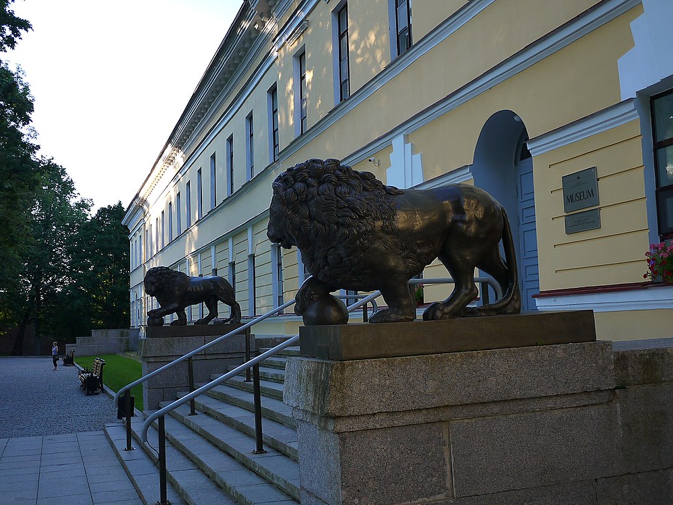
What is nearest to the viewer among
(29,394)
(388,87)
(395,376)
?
(395,376)

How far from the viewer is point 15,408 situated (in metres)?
14.9

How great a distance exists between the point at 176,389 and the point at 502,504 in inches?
315

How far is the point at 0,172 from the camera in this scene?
18.5 meters

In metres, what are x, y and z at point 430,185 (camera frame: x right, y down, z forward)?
(1.60, -1.15, 11.36)

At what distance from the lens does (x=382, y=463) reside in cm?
304

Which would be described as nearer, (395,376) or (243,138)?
(395,376)

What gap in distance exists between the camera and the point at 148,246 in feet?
164

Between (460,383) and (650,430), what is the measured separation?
1.21m

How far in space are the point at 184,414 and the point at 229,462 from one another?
315cm

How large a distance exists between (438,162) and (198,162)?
22.2 metres

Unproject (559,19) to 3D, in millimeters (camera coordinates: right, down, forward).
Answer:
(2793, -2920, 8313)

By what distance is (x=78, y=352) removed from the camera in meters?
40.3

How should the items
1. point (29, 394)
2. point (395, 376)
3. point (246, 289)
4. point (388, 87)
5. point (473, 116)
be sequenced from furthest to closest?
1. point (246, 289)
2. point (29, 394)
3. point (388, 87)
4. point (473, 116)
5. point (395, 376)

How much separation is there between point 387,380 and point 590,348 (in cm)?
118

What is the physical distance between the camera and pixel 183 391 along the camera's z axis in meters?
10.3

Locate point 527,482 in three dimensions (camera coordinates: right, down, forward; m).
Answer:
(0.94, 1.13, 3.26)

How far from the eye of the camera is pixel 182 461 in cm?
677

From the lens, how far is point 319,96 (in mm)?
16172

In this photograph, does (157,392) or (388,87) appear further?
(388,87)

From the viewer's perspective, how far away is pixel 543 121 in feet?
28.2

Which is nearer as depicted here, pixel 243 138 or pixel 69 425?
pixel 69 425

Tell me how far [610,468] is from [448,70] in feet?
27.3
